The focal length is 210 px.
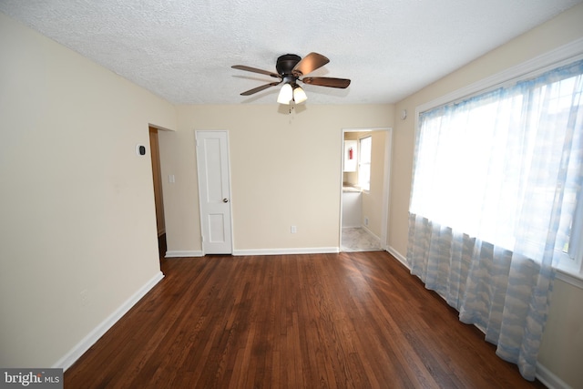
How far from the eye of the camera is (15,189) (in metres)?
1.38

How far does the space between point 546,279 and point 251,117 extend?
3670 mm

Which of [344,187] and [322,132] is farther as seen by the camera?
[344,187]

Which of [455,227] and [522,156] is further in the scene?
[455,227]

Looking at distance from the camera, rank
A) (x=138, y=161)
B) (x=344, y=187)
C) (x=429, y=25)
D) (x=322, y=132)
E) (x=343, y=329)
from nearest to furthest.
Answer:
(x=429, y=25)
(x=343, y=329)
(x=138, y=161)
(x=322, y=132)
(x=344, y=187)

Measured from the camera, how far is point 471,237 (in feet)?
6.86

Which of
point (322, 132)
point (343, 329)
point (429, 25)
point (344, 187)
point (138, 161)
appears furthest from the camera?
point (344, 187)

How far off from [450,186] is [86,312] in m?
3.77

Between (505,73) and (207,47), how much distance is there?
251 centimetres

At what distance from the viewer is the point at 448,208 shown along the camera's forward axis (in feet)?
7.77

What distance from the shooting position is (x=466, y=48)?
185cm

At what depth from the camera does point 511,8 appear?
1.38m

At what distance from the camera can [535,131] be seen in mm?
1567

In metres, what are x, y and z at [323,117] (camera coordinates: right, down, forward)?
(0.54, -1.29, 3.57)

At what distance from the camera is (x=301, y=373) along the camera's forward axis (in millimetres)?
1594

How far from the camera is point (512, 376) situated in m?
1.56

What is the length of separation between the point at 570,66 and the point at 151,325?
3941 mm

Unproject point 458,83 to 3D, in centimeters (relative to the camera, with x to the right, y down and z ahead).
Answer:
(177, -118, 224)

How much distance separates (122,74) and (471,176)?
3769 millimetres

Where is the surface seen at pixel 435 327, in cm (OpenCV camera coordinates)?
(139, 128, 204)

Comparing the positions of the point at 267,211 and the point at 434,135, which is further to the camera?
the point at 267,211

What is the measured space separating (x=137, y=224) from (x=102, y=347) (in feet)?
3.96

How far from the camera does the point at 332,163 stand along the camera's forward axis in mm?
3662
